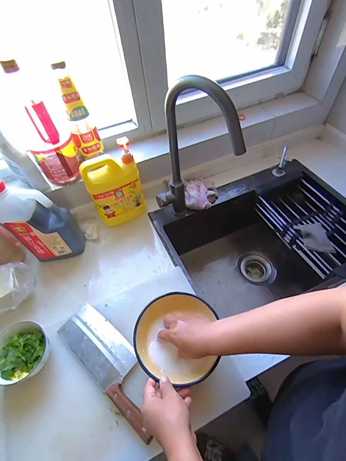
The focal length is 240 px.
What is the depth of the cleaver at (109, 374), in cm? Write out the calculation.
Endpoints: (59, 327), (151, 439)
Physical size ≈ 30.6 cm
Apparent size = sqrt((151 - 59)^2 + (439 - 327)^2) = 145 px
Distance from the camera = focal length * physical size / apparent size = 240 * 30.6 / 145 = 50.6 cm
